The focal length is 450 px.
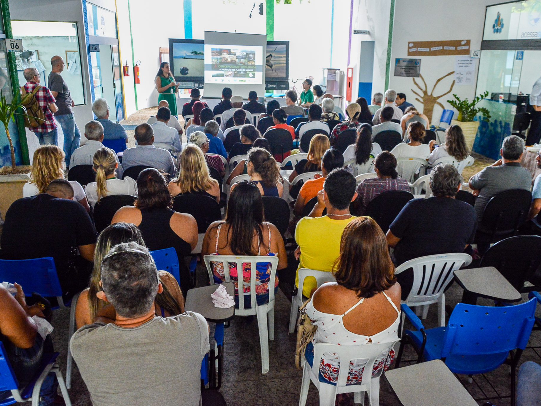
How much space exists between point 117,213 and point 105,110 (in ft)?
12.7

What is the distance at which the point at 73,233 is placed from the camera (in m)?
2.77

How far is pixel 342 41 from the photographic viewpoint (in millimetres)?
14657

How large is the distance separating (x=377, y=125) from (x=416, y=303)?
184 inches

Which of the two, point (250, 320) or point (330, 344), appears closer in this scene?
point (330, 344)

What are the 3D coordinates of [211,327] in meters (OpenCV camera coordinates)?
(-0.40, 0.85, 3.08)

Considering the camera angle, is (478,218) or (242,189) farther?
(478,218)

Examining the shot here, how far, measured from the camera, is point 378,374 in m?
2.10

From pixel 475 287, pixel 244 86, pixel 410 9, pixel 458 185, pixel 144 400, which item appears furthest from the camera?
pixel 244 86

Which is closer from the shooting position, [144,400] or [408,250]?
[144,400]

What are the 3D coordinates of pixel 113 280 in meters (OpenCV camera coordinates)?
(-0.51, 0.25, 1.47)

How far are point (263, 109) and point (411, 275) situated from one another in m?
6.81

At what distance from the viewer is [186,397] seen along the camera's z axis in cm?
157

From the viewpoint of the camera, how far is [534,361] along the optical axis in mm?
2780

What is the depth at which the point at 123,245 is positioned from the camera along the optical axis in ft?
5.33

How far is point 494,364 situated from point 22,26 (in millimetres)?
8933

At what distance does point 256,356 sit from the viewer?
2.84 metres

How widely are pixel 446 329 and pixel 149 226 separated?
5.82ft

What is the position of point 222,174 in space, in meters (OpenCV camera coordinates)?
(-0.53, -0.31, 4.94)

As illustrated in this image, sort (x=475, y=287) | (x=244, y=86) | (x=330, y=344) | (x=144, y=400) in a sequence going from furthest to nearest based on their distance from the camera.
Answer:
(x=244, y=86), (x=475, y=287), (x=330, y=344), (x=144, y=400)

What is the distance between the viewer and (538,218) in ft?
12.7

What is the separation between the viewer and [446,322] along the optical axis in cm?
310

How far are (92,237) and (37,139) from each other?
14.8 ft
